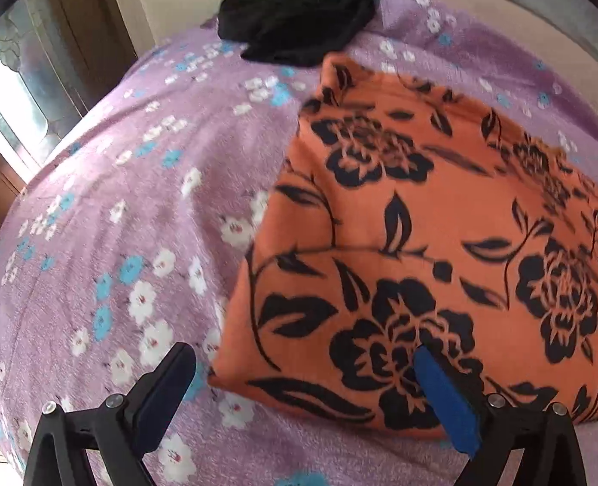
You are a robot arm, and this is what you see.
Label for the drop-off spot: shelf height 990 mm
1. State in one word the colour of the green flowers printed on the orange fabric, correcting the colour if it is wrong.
Black
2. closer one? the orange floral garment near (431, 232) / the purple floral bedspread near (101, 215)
Looks like the orange floral garment.
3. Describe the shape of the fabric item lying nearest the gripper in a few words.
Roughly rectangular, with soft edges
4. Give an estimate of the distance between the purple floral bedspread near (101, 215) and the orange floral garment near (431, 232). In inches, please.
approx 9.9 inches
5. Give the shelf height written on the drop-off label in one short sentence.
The shelf height on the label is 990 mm.
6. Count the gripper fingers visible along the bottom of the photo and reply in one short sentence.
There are two gripper fingers visible.
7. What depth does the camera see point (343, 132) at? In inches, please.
About 6.4 inches from the camera.
